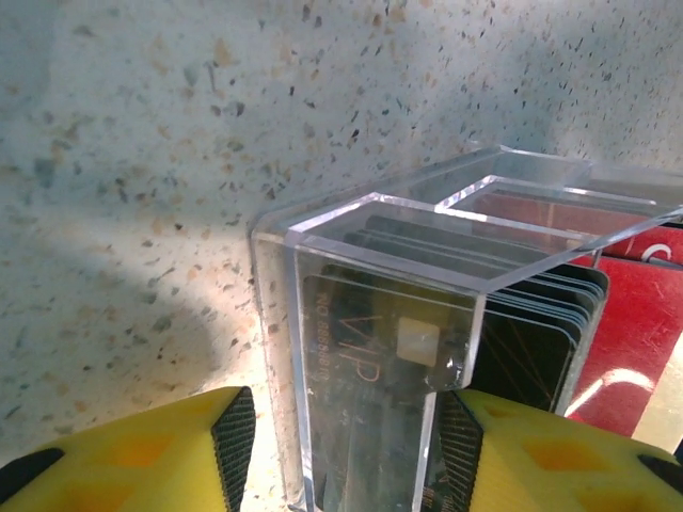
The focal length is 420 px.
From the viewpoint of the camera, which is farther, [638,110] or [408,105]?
[638,110]

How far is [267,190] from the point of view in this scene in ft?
0.29

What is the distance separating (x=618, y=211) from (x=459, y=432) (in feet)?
0.21

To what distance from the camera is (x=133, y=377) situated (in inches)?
3.32

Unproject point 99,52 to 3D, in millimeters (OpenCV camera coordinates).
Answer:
(-36, -30, 61)

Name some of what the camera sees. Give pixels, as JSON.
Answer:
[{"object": "clear box", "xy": [427, 230]}]

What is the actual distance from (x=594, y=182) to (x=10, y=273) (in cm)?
13.5

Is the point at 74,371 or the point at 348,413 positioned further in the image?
the point at 348,413

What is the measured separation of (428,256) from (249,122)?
0.04m

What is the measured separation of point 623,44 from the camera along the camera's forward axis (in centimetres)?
17.7

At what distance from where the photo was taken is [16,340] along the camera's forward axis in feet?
0.22

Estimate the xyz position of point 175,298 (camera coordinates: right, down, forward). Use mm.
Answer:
(-34, 9, 84)

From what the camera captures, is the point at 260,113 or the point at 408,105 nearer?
the point at 260,113

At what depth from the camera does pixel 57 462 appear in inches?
2.33

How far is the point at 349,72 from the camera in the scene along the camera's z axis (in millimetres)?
91

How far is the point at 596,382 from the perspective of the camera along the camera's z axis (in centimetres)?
11.3

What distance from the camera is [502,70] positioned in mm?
128

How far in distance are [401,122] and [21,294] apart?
89 mm
